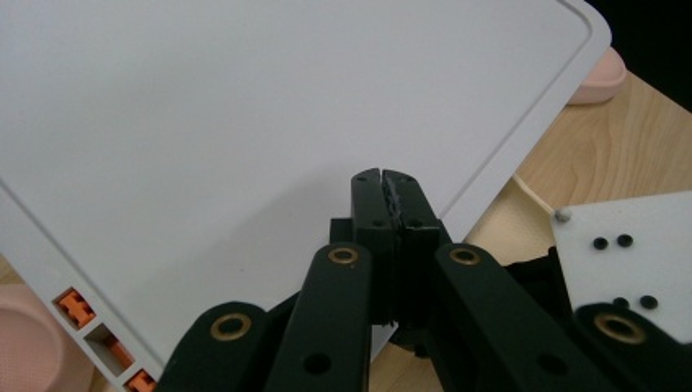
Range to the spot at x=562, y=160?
approx. 0.361 meters
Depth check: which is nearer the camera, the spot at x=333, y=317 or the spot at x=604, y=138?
the spot at x=333, y=317
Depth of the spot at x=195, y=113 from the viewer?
approx. 0.176 meters
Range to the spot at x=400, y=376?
approx. 0.249 meters
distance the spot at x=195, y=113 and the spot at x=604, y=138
approx. 0.416 meters
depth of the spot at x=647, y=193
approx. 0.362 meters
